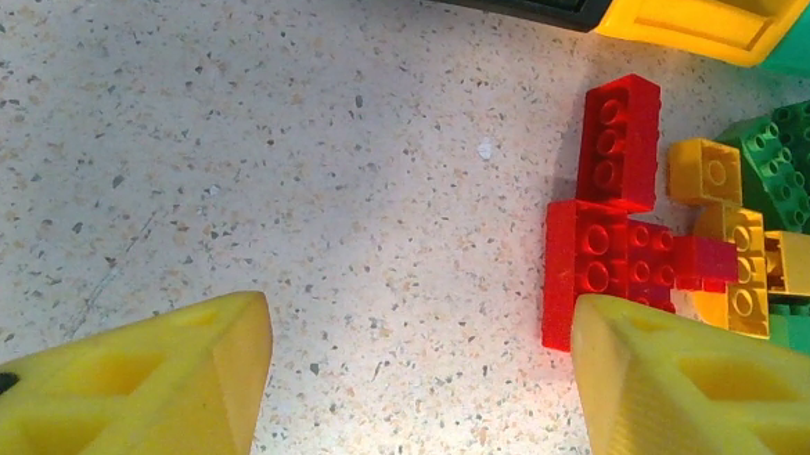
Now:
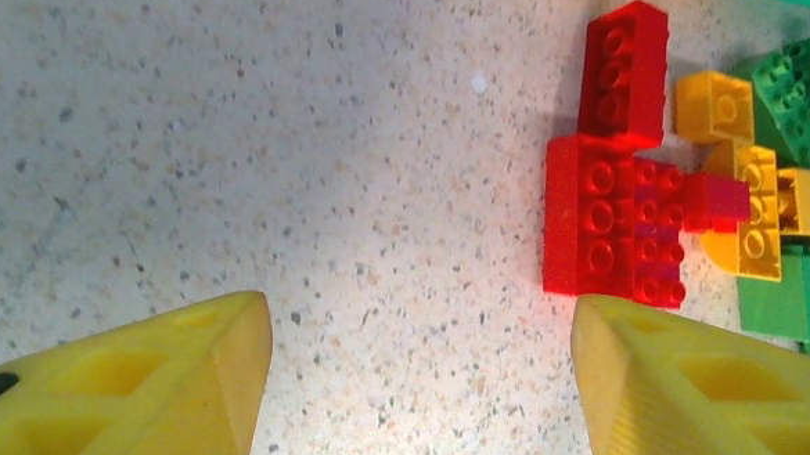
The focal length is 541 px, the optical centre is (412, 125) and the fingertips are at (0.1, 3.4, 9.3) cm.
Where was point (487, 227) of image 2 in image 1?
[491, 284]
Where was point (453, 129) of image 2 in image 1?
[460, 192]
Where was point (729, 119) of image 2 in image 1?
[718, 183]
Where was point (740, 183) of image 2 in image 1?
[728, 244]
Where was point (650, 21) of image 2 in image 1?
[642, 93]
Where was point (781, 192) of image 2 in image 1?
[768, 253]
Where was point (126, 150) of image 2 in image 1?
[168, 213]
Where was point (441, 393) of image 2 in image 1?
[446, 442]
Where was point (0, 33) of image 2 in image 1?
[64, 108]
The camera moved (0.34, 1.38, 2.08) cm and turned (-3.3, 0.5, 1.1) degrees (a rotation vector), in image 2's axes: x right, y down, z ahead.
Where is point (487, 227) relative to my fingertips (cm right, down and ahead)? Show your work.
In image 1: (491, 284)
Lens distortion: small
With the camera's turn undone = (491, 284) rotated by (3.3, -0.5, -1.1) degrees = (488, 249)
Parallax in y = 249 - 227 = 22 px
Pixels from centre = 249 - 125 = 124 px
Depth = (focal length * move down - pixels from centre * move ahead) / parallax = (541 * 1.38 - 124 * 2.08) / 22 = (746.58 - 257.92) / 22 = 488.66 / 22 = 22.2 cm
Right of the camera = (x - centre x) * depth / focal length = (487 - 412) * 22.2 / 541 = 3.1 cm
Down from the camera = (y - centre y) * depth / focal length = (227 - 125) * 22.2 / 541 = 4.2 cm
Offset = (right, down, depth) - fingertips = (3.1, 4.2, 22.2) - (0.1, 3.4, 9.3) = (3.0, 0.8, 12.9) cm
Between the fingers? no
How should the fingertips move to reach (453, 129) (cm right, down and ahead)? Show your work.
In image 1: (460, 192)
Lens distortion: small
With the camera's turn undone = (460, 192) rotated by (3.3, -0.5, -1.1) degrees = (456, 160)
Parallax in y = 160 - 129 = 31 px
Pixels from centre = 160 - 125 = 35 px
Depth = (focal length * move down - pixels from centre * move ahead) / parallax = (541 * 1.38 - 35 * 2.08) / 31 = (746.58 - 72.8) / 31 = 673.78 / 31 = 21.7 cm
Right of the camera = (x - centre x) * depth / focal length = (453 - 412) * 21.7 / 541 = 1.6 cm
Down from the camera = (y - centre y) * depth / focal length = (129 - 125) * 21.7 / 541 = 0.2 cm
Offset = (right, down, depth) - fingertips = (1.6, 0.2, 21.7) - (0.1, 3.4, 9.3) = (1.5, -3.2, 12.4) cm
Between the fingers? no
